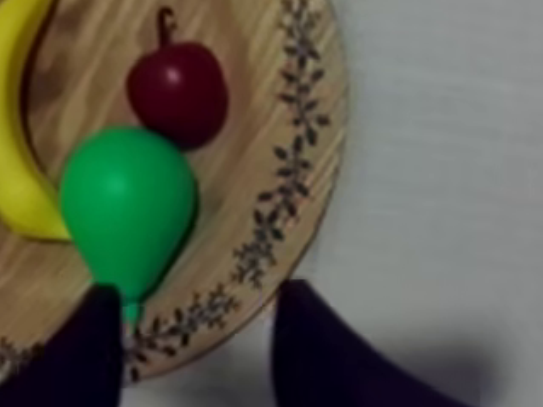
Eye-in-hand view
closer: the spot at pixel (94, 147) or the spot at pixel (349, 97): spot at pixel (94, 147)
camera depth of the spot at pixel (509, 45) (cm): 34.4
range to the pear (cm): 30.3
